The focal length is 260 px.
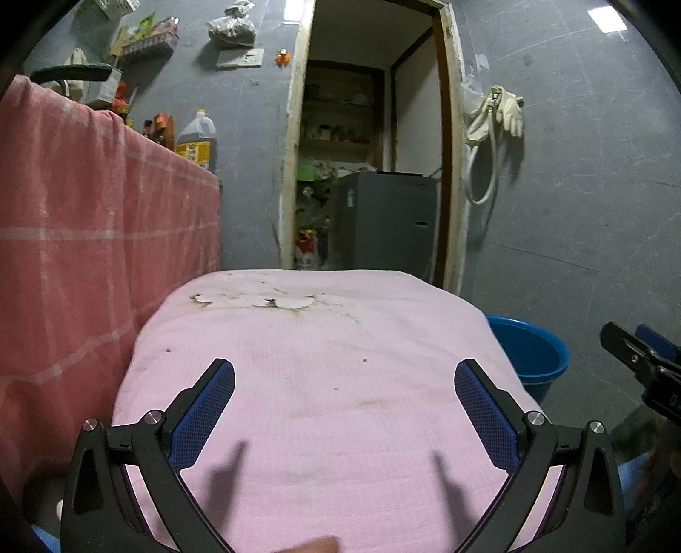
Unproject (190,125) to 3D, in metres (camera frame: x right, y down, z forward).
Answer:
(-0.494, -0.525, 0.621)

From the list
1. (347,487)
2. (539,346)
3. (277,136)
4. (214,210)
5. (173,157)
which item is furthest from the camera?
(277,136)

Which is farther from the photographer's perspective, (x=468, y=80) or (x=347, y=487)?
(x=468, y=80)

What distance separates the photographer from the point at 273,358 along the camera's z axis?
0.690 feet

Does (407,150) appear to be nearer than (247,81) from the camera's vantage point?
No

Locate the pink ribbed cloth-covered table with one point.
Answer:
(332, 340)

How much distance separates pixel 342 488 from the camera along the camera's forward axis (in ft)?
0.338

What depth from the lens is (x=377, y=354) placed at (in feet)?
0.729

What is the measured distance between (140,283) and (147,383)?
8.00 inches

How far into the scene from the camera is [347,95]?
1897 mm

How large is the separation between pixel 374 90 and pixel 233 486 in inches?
104.07

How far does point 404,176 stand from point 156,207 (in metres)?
1.261

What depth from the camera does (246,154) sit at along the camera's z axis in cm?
76.2

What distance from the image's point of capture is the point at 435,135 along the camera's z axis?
1345 millimetres

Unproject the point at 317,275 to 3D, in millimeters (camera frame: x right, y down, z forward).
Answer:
(-49, -23, 521)

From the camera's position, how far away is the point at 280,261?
899 mm

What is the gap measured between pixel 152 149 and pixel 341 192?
129.0 cm

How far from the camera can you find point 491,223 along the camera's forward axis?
0.978 m
